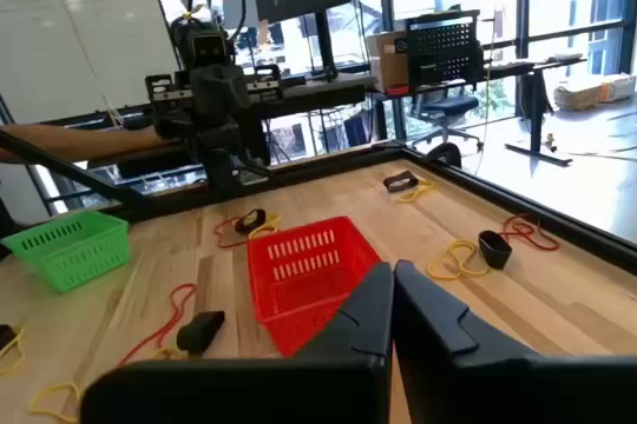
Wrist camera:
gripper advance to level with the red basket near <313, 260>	29.2 centimetres
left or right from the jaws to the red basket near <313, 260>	Left
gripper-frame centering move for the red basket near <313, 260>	Left by 6.4 centimetres and down by 14.6 centimetres
